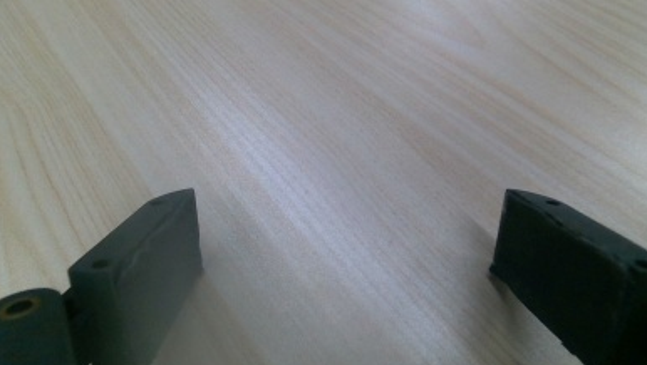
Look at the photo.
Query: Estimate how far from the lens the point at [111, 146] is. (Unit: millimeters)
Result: 122 mm
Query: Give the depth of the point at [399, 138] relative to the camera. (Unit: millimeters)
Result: 124 mm
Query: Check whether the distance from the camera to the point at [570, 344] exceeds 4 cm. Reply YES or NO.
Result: YES
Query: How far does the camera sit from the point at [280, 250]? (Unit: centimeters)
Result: 10.4 cm
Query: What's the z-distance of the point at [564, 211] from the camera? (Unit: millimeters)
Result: 73 mm
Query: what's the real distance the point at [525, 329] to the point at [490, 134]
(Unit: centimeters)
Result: 6.2 cm
